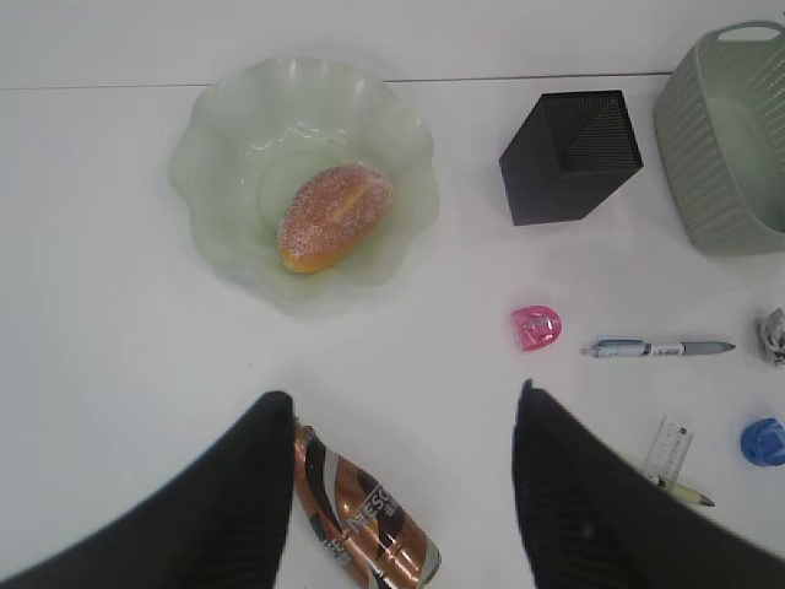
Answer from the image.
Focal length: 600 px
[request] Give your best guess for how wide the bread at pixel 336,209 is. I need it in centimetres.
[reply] 6.4
